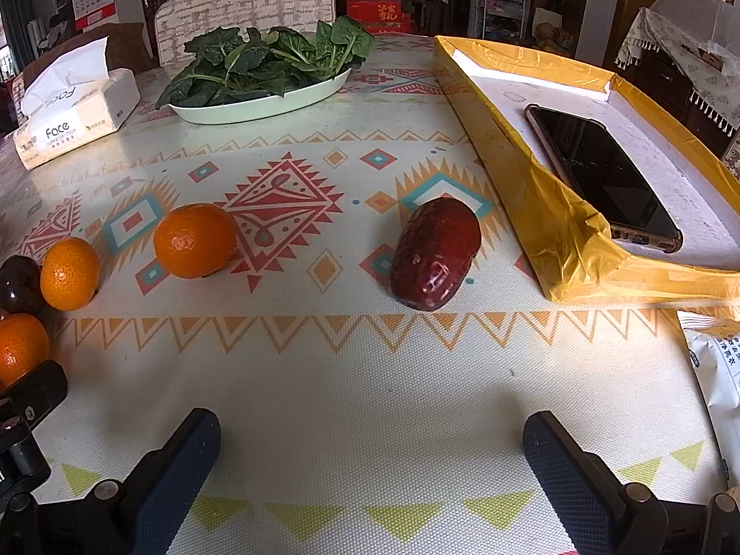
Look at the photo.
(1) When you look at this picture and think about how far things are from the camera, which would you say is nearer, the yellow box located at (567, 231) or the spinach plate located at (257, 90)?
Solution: yellow box
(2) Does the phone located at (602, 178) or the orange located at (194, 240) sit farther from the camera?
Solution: phone
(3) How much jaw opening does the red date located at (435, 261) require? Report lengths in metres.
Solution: 0.029
